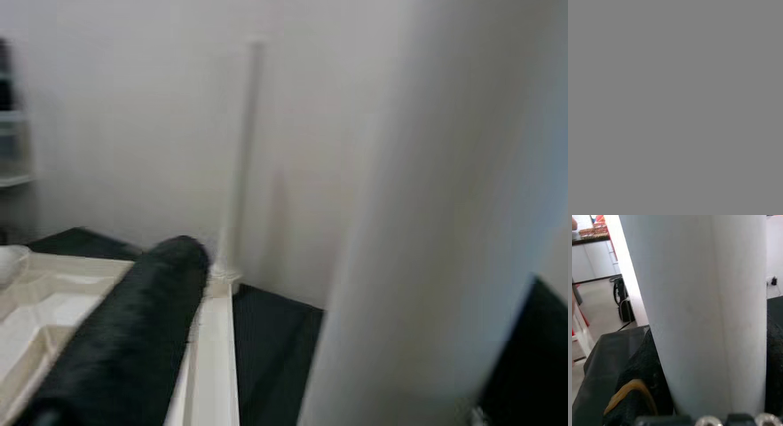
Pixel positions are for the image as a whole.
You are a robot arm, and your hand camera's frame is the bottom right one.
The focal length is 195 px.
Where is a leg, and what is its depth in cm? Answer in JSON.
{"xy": [698, 297], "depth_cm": 5.6}
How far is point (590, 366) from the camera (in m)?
0.35
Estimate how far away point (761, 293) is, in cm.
6.3
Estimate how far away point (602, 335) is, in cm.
43.9
